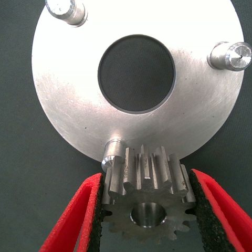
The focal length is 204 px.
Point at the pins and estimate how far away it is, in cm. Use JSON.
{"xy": [231, 55], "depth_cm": 9.8}
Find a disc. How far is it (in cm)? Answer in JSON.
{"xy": [74, 105], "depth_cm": 13.7}
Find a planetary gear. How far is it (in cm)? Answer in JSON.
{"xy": [147, 202], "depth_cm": 8.7}
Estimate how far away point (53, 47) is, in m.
0.125
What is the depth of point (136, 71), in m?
0.133
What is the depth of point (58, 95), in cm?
13.5
